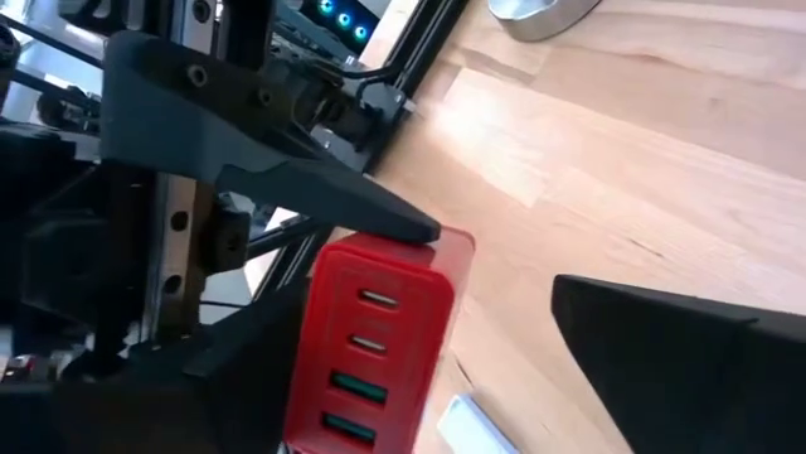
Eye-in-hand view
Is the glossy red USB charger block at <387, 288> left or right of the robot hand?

Left.

